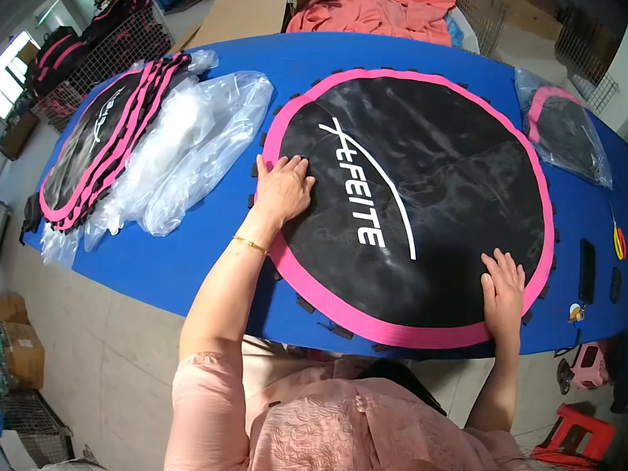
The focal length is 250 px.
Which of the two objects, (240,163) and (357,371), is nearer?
(357,371)

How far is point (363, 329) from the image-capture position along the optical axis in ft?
1.313

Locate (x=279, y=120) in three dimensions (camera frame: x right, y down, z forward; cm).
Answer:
(-7.9, -26.4, 53.8)

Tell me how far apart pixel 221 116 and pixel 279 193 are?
0.308m

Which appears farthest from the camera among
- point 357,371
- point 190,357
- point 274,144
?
point 274,144

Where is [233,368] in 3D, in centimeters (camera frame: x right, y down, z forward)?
(-10.8, 18.0, 29.8)

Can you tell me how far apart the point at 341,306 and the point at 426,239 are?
0.195 metres

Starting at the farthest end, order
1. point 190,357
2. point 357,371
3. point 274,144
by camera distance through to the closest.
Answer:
1. point 274,144
2. point 357,371
3. point 190,357

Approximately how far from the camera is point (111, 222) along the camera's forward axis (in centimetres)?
50.6

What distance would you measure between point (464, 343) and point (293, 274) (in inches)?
13.31

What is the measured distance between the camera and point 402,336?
38.8 cm

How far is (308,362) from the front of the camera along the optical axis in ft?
1.775

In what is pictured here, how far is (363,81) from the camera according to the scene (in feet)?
1.931

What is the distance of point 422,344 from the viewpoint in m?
0.380

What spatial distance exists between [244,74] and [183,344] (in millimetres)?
686

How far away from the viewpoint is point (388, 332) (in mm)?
393

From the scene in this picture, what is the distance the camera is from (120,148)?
0.485 metres

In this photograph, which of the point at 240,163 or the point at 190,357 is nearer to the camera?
the point at 190,357

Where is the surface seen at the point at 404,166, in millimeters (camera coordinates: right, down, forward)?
(187, -142, 489)

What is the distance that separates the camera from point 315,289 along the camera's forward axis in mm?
429

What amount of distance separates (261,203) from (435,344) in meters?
0.384

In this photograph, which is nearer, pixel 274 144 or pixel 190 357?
pixel 190 357

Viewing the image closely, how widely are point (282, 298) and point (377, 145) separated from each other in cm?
36.8
